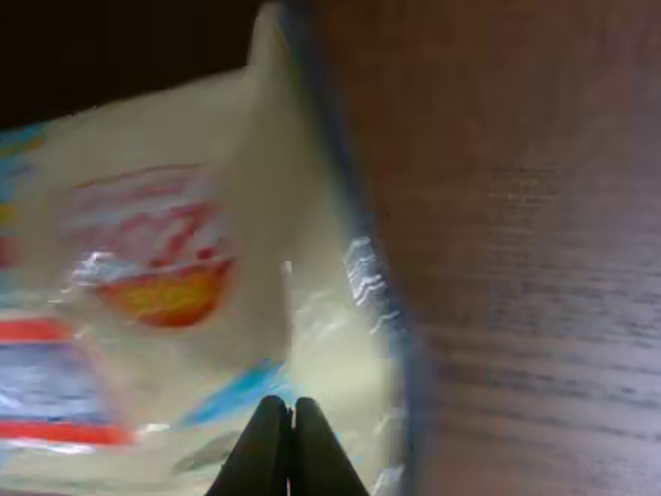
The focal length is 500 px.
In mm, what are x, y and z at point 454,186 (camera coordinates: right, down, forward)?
(29, -14, 119)

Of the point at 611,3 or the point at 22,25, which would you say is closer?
the point at 611,3

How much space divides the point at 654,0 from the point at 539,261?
0.057m

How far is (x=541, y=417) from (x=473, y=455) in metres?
0.023

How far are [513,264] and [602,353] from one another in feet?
0.105

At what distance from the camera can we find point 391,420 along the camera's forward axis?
14.9 centimetres

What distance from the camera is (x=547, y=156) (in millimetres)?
112

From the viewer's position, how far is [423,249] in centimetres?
12.7

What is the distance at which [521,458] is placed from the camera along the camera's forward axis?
0.479 ft

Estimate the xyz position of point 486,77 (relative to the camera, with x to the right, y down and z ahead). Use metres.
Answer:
(0.033, -0.037, 0.108)

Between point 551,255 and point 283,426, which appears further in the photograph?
point 551,255

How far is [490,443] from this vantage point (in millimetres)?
146

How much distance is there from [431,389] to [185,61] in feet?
0.362

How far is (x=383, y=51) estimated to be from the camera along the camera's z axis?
0.110m

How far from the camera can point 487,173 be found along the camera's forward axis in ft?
0.382

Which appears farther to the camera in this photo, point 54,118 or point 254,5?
point 54,118

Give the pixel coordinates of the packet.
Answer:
(110, 275)

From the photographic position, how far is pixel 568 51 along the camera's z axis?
0.340 feet
